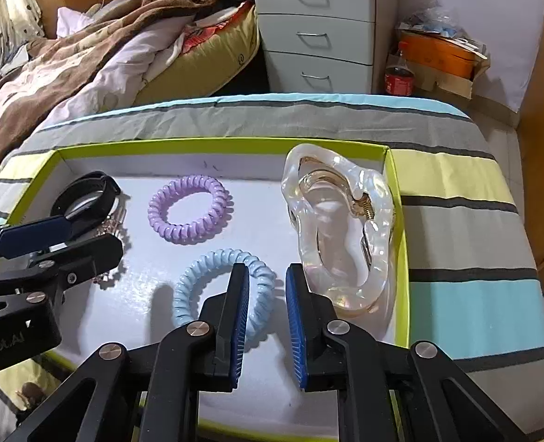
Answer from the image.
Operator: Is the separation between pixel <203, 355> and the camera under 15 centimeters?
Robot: yes
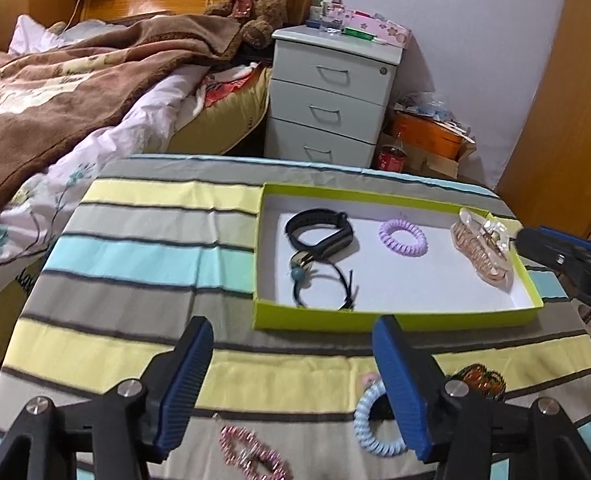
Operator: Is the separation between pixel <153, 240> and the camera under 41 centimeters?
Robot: yes
